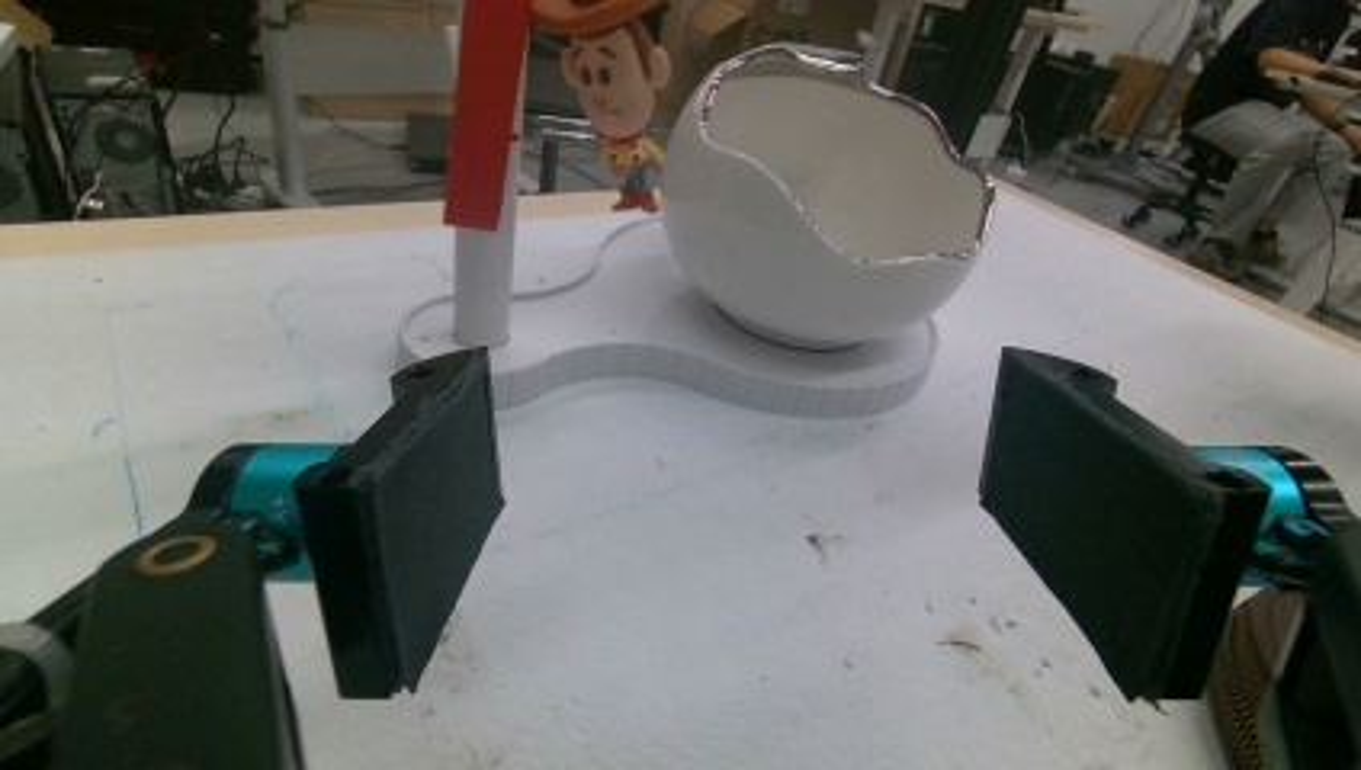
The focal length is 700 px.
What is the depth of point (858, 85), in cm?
30.5
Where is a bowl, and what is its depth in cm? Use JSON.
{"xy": [836, 194], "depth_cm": 33.0}
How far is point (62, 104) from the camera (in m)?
1.13
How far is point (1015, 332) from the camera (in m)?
0.38
